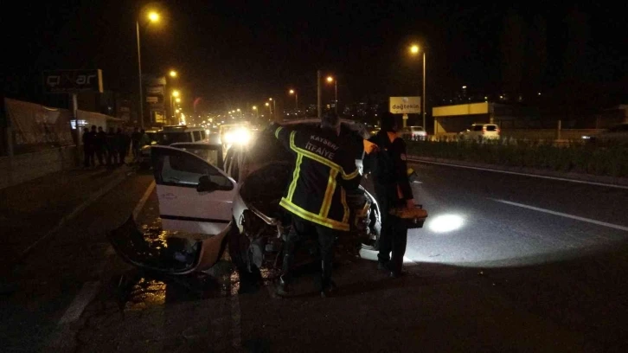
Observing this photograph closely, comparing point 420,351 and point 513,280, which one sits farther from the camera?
point 513,280

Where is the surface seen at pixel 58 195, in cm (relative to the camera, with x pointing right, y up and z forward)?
(-634, -46, 1581)

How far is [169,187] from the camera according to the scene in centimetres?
850

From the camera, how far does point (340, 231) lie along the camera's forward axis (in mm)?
6105

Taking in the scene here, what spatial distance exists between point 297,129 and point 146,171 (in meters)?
18.3

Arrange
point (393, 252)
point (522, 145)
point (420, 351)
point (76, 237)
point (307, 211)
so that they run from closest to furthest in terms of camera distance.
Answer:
point (420, 351), point (307, 211), point (393, 252), point (76, 237), point (522, 145)

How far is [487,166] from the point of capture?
78.8 feet

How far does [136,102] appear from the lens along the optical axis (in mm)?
78000

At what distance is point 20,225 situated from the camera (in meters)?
11.3

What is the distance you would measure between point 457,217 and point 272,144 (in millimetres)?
4484

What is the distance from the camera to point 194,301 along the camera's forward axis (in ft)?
21.0

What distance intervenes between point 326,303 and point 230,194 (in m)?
2.64

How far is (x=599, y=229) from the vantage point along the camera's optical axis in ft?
32.1

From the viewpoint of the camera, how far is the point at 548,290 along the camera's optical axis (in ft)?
21.4

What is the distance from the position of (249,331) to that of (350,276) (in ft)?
6.43

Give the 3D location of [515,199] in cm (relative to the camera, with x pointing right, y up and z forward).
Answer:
(434, -49, 1369)

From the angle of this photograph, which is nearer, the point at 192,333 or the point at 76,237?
the point at 192,333

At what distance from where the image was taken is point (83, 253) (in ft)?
29.2

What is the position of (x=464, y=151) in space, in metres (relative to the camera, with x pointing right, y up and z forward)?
(6.34, 1.04, 26.92)

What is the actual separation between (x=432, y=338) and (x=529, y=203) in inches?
333

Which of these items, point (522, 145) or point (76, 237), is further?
point (522, 145)

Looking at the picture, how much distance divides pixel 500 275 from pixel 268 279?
8.49 ft

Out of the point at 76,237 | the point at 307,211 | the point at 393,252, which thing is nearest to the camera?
the point at 307,211
